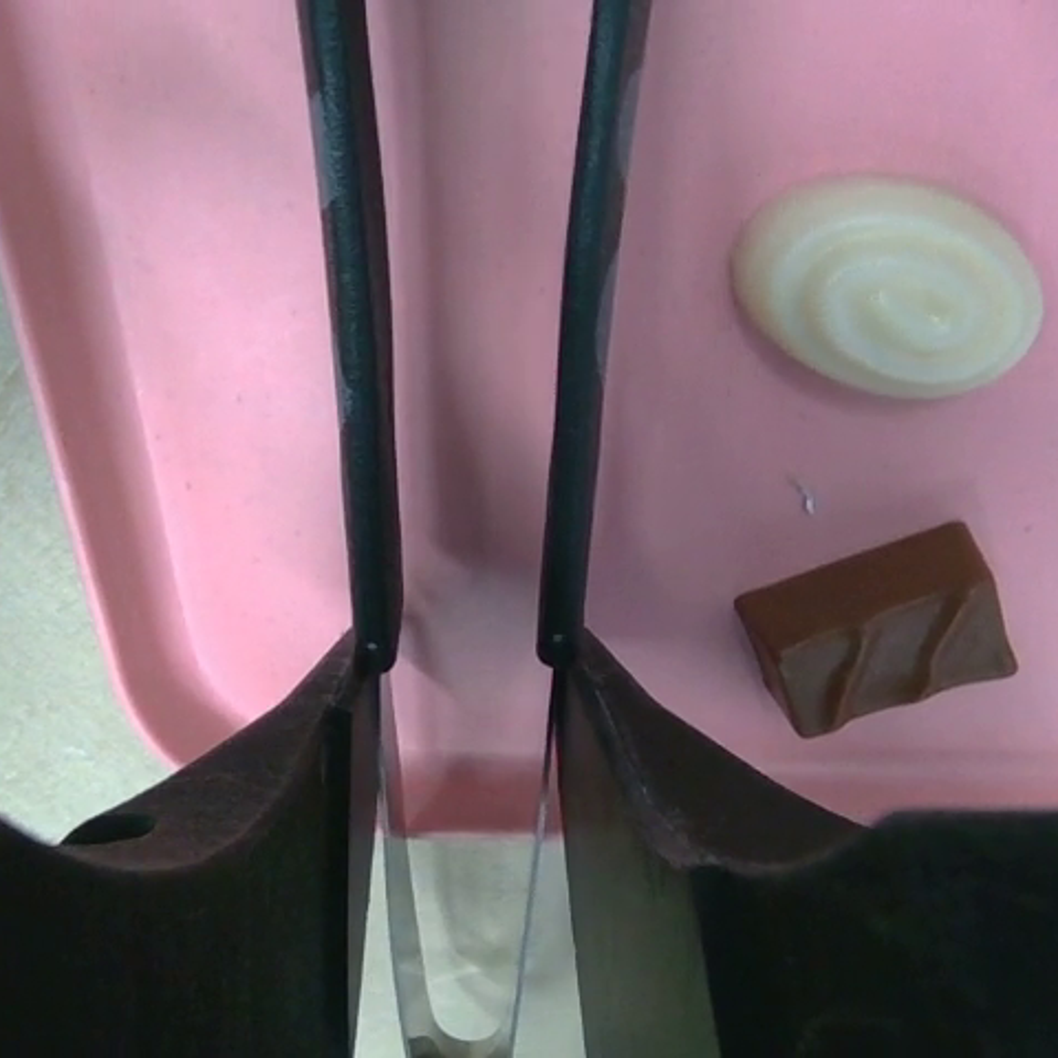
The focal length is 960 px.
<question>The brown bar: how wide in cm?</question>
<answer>2.3 cm</answer>
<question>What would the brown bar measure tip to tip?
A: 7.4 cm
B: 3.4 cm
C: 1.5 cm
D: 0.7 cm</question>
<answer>B</answer>
